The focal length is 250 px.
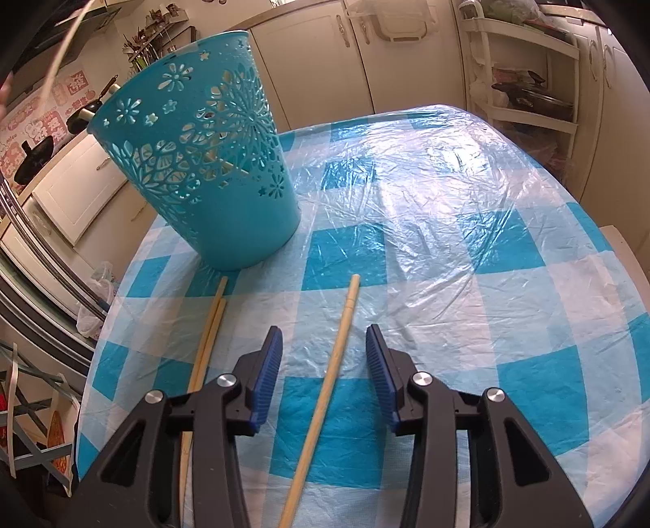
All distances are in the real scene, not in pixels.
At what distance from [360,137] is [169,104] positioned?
245mm

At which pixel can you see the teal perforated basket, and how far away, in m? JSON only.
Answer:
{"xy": [199, 163], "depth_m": 0.117}

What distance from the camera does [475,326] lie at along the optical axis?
113 mm

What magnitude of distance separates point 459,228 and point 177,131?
18.4 cm

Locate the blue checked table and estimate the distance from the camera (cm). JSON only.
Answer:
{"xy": [467, 252], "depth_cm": 14.2}

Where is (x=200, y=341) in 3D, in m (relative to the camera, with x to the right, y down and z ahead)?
(-0.087, 0.049, 0.155)

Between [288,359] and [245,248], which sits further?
[245,248]

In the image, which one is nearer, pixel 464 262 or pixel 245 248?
pixel 464 262

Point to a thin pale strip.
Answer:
(65, 45)

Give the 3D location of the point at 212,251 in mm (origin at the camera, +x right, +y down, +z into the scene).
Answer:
(-83, -16, 173)

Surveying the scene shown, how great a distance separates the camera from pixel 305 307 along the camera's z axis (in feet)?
0.502

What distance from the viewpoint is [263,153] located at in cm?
14.5

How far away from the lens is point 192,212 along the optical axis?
139mm

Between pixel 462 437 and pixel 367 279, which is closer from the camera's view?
pixel 462 437

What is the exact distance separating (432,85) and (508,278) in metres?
0.907

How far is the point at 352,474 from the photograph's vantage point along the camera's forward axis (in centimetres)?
8.5

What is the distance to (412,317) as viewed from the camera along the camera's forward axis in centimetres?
12.8

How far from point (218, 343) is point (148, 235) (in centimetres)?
24.8

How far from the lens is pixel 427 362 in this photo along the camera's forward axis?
0.362 feet

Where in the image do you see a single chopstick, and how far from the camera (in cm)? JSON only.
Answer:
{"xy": [333, 366], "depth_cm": 12.2}

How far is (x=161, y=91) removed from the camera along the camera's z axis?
0.077 meters
